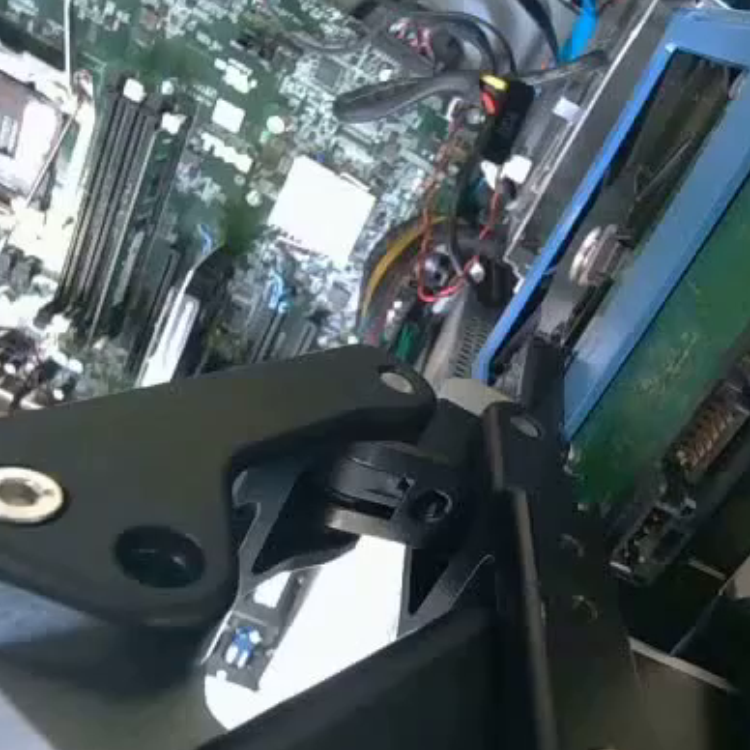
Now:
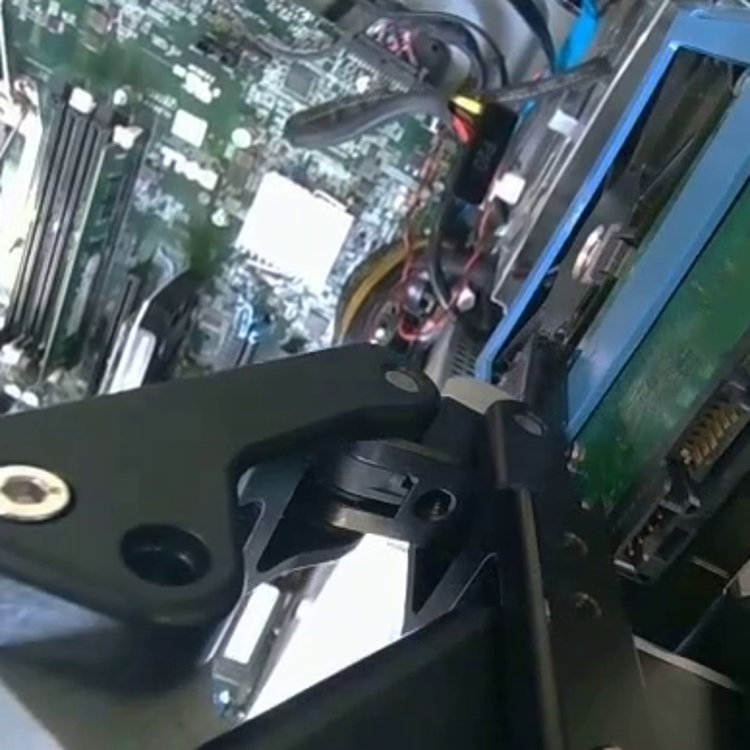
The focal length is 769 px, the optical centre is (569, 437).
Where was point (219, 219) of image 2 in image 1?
[253, 199]
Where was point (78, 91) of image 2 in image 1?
[131, 82]
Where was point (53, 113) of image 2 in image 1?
[106, 102]
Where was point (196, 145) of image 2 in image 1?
[233, 132]
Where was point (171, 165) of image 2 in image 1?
[210, 149]
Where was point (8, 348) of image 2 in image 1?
[58, 318]
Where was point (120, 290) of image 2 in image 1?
[162, 264]
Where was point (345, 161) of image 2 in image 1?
[368, 146]
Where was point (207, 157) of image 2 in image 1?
[243, 143]
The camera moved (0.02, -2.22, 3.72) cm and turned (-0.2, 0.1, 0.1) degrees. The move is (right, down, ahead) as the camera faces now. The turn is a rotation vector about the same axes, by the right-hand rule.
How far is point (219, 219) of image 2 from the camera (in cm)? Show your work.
Same point in image 1: (253, 199)
Lens distortion: small
Without the rotation = (253, 199) rotated by (0.2, -0.1, -0.1) degrees = (251, 196)
Parallax in x = 251 - 219 = 32 px
Pixels from centre = 251 - 569 = -318 px
Depth = (focal length * move right - pixels from centre * move ahead) / parallax = (769 * 0.02 - (-318) * 3.72) / 32 = (15.38 - (-1182.96)) / 32 = 1198.34 / 32 = 37.4 cm
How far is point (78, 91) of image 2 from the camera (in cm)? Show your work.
Same point in image 1: (131, 82)
Lens distortion: too large to triangulate
Depth by eye: about 32.8 cm
